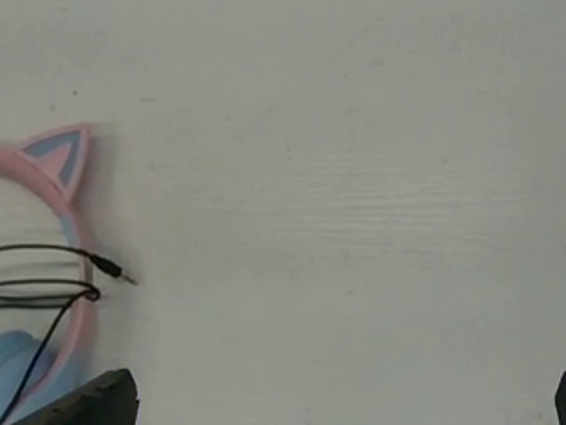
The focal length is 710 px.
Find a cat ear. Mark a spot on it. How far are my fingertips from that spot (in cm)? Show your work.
Where the fingertips would meet: pixel (343, 379), depth: about 14.9 cm
Cat ear: pixel (56, 152), depth: about 45.5 cm
Ahead = object depth - fingertip depth = 45.5 - 14.9 = 30.6 cm
Right of the fingertips: about -18.8 cm
Down from the fingertips: about -9.7 cm
Total distance = sqrt(ahead^2 + right^2 + down^2) = sqrt(30.6^2 + (-18.8)^2 + (-9.7)^2) = 37.2 cm
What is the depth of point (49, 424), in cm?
10.9
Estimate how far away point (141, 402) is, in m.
0.455
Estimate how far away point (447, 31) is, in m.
0.469
